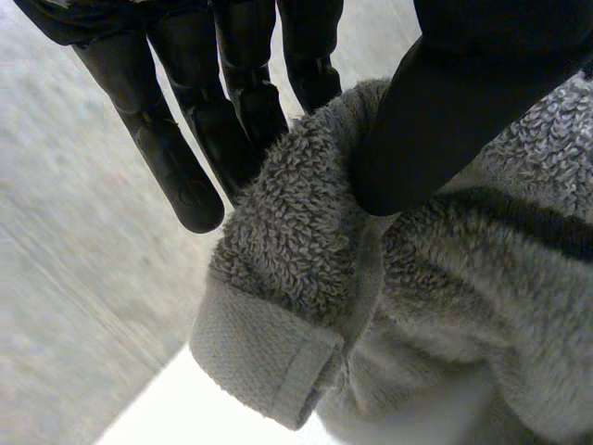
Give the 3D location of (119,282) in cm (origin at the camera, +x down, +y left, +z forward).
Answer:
(9.0, 28.2, 57.6)

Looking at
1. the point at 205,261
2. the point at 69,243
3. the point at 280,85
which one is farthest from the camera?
the point at 280,85

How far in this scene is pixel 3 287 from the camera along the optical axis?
49.2 centimetres

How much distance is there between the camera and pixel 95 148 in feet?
1.927

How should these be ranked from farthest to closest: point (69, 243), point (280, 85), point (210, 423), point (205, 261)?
point (280, 85), point (205, 261), point (69, 243), point (210, 423)

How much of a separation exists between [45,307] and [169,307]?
174mm

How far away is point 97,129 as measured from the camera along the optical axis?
59.4cm

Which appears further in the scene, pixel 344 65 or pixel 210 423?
pixel 344 65

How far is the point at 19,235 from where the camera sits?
0.512 metres

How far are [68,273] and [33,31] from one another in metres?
0.385

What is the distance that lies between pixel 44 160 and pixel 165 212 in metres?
0.191

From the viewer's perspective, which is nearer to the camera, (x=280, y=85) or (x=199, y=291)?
(x=199, y=291)

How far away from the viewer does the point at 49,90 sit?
0.563 metres

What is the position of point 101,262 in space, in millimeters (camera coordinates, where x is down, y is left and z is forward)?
(58, 306, 565)

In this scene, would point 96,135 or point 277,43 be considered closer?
point 96,135

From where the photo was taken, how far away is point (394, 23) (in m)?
1.139

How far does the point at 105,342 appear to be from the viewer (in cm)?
55.0

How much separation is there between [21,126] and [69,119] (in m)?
0.065

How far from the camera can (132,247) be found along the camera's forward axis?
59.4cm

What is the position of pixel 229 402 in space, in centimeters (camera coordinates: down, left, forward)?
(18.4, 7.1, 37.5)

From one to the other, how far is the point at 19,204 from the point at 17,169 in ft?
0.171

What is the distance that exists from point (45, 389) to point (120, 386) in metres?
0.096

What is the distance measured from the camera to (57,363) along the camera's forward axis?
0.513 meters
